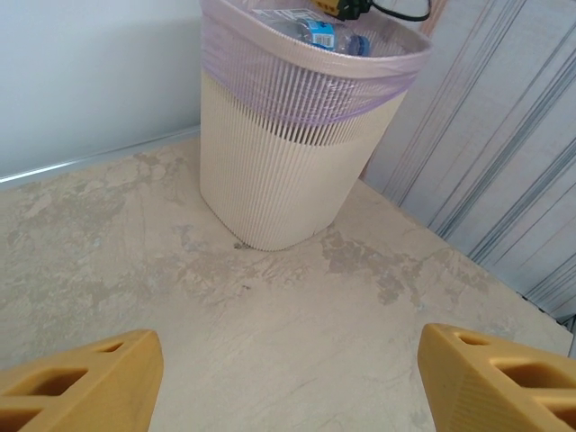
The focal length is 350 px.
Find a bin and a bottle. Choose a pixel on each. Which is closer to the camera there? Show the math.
Bin: pixel (297, 112), depth: about 34.3 cm
Bottle: pixel (319, 29), depth: about 40.9 cm
Comparison: 34.3 < 40.9
Closer: bin
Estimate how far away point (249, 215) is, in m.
0.469
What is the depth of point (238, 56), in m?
0.345
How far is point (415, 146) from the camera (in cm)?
69.3
